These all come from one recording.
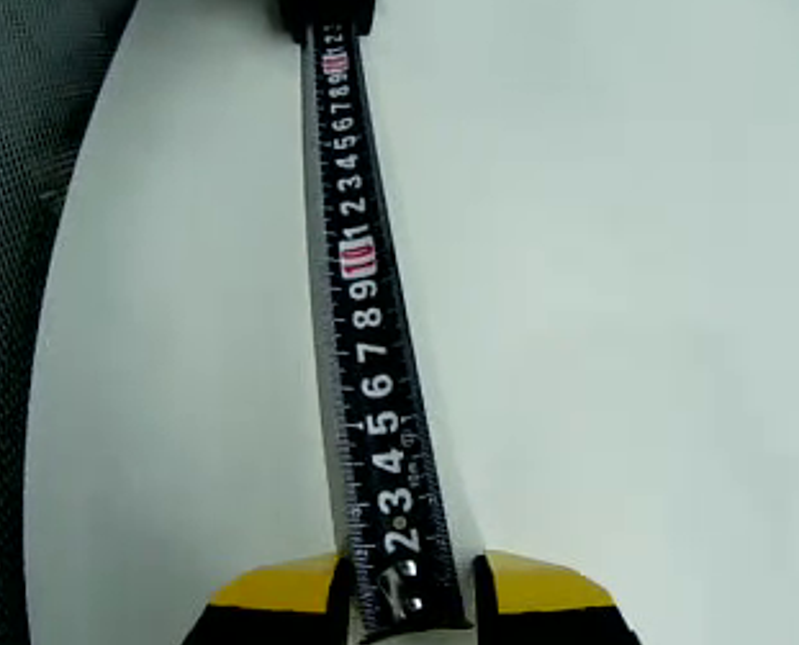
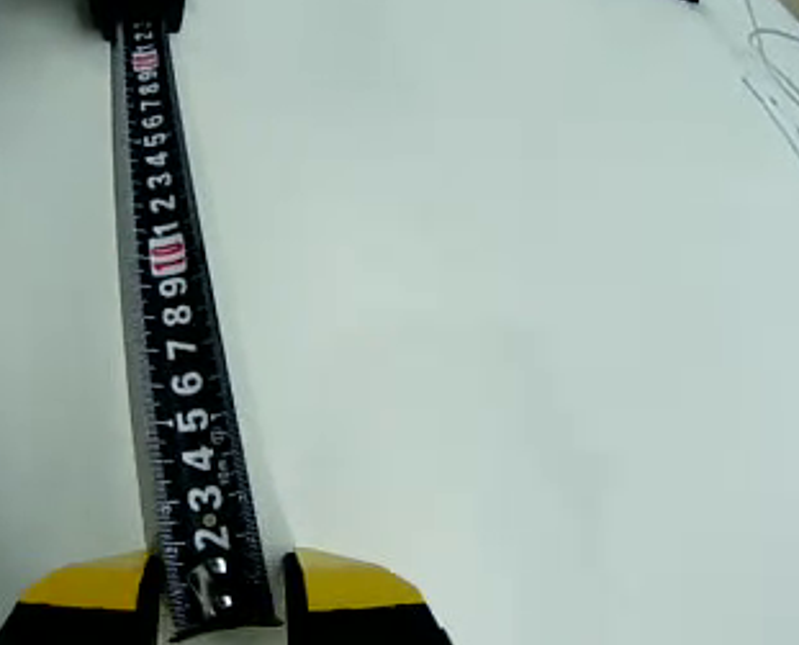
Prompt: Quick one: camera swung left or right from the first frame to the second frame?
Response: Right.

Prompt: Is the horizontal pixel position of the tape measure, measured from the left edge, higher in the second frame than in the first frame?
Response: No.

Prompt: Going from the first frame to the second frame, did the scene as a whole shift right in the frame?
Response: No.

